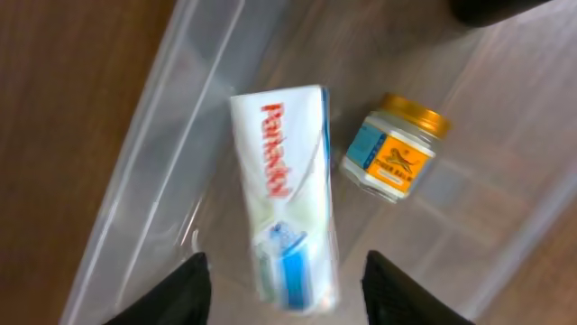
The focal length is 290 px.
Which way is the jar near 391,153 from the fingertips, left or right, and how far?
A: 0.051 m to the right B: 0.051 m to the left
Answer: A: 0.051 m to the right
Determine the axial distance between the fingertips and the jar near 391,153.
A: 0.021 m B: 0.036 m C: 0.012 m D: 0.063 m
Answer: D: 0.063 m
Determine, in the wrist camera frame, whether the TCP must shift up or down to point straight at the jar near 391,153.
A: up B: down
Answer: A: up
